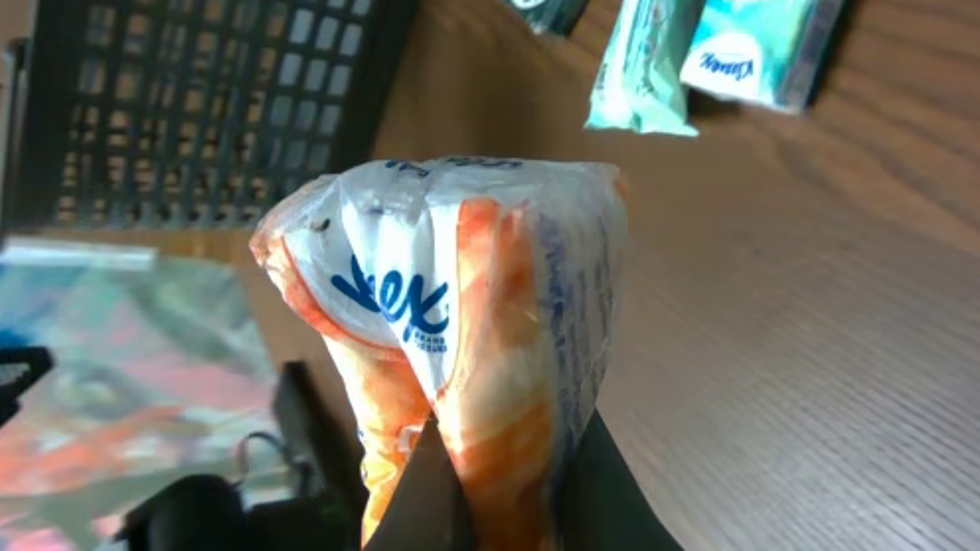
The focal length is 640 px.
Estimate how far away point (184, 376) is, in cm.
101.2
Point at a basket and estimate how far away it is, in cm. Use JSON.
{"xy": [200, 74], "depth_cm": 48.1}
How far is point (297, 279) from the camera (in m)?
0.10
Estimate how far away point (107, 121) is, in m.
0.46
